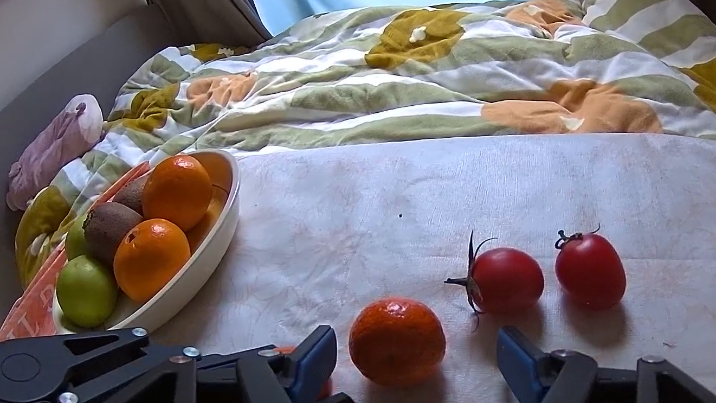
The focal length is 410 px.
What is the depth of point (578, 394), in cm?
7.5
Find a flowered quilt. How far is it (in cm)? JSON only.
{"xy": [625, 57], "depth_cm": 60.4}
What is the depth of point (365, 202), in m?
0.265
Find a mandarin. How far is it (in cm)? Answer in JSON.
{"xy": [397, 346], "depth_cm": 13.8}
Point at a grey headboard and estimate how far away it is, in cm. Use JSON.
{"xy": [108, 59], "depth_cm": 105.0}
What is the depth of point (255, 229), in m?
0.273
